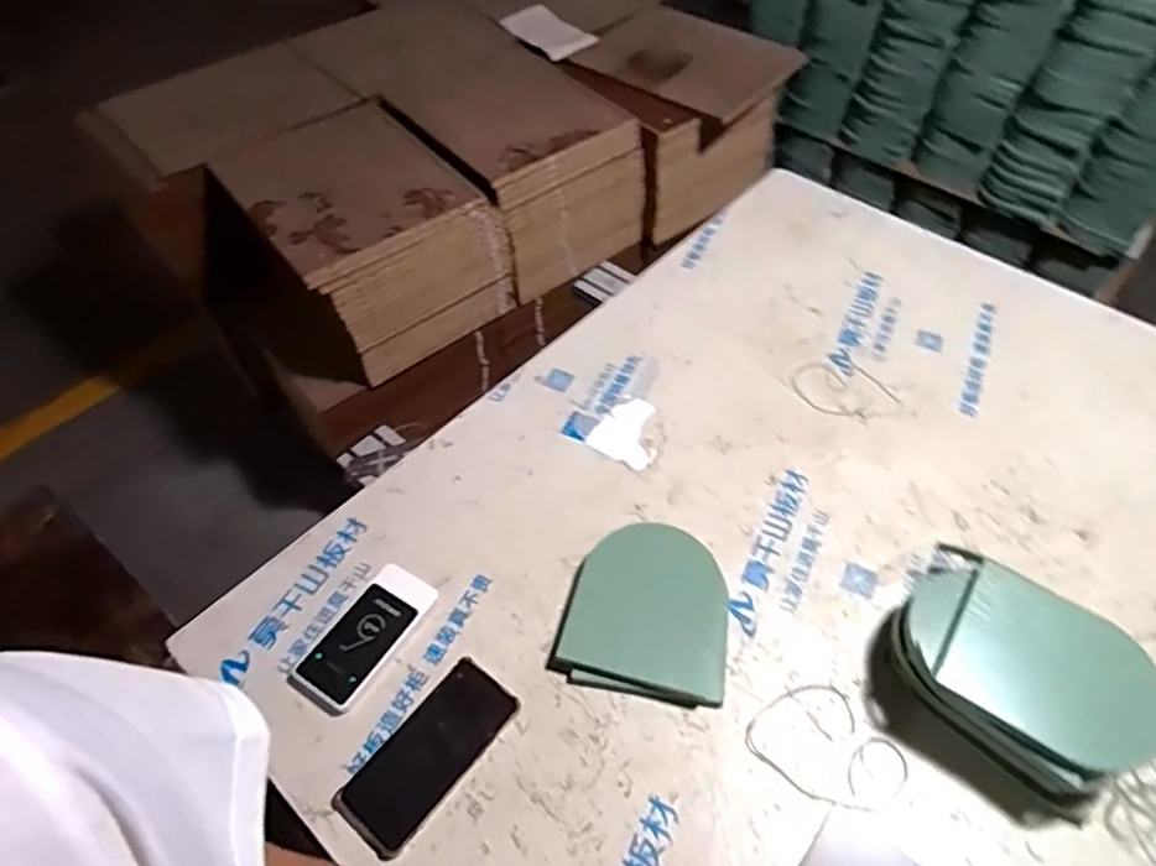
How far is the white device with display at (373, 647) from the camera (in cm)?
73.4
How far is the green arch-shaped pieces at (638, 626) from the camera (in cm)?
74.6
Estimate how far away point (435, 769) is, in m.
0.658
